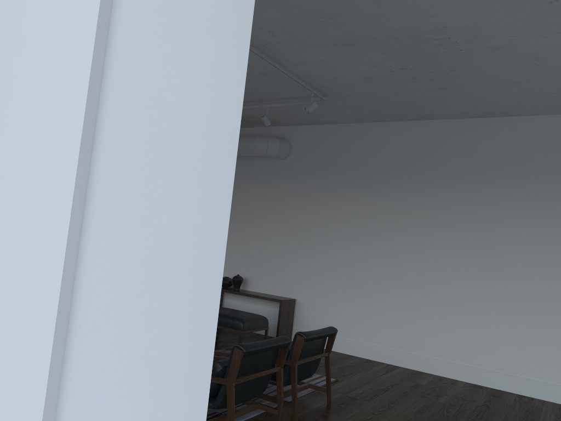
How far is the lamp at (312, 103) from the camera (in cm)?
552.4
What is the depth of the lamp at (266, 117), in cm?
632.7
